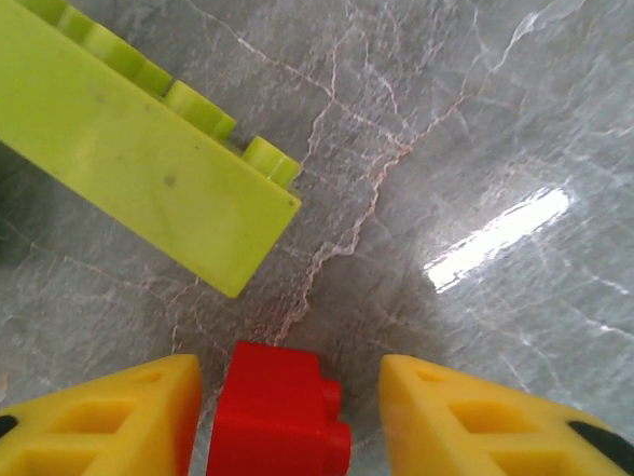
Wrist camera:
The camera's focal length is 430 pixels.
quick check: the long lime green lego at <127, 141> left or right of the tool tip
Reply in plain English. Left, no doubt.
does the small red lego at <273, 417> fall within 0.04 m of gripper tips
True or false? True.
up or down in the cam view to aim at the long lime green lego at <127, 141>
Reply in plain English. In the picture, up.
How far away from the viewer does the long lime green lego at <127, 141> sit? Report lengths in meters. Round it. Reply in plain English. About 0.06 m from the camera.
